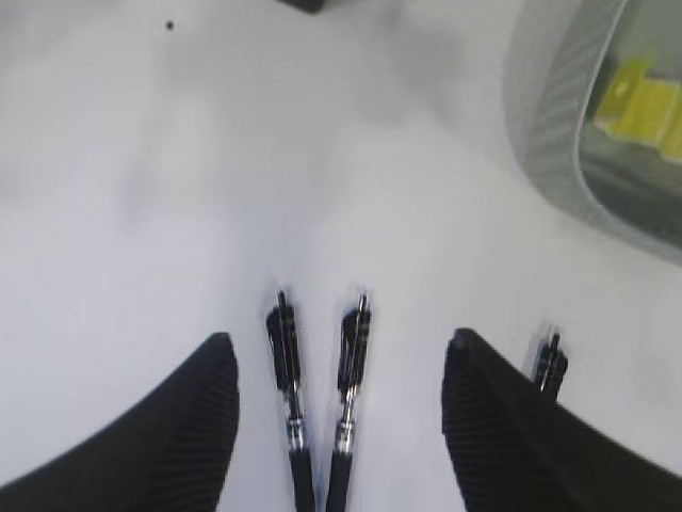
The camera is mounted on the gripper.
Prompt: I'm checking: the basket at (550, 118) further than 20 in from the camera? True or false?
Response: false

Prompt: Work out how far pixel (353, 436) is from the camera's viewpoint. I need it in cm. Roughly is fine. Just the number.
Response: 30

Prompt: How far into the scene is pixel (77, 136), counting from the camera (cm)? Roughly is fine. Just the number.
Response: 29

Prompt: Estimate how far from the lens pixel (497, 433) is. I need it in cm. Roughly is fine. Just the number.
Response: 9

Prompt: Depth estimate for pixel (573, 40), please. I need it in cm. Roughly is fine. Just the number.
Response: 27

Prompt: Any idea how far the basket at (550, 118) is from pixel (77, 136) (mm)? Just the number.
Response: 252

